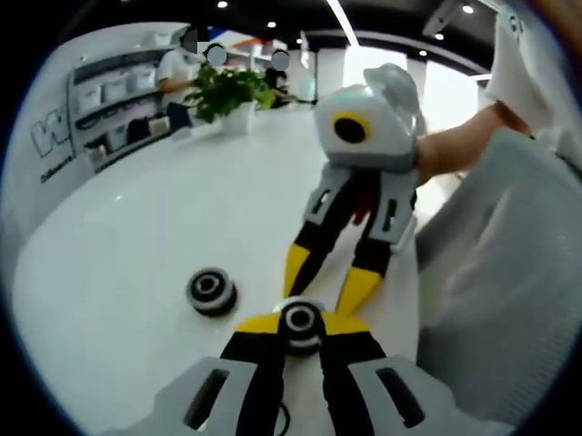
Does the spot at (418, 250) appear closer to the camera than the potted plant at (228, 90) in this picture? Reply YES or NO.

YES

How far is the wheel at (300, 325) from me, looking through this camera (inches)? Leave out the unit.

4.5

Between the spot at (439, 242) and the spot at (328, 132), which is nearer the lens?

spot at (328, 132)

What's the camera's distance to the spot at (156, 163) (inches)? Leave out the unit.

18.5

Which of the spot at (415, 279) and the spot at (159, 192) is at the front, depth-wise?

spot at (415, 279)

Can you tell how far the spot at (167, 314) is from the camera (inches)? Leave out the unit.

5.1

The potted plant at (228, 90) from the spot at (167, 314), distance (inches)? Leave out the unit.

27.9

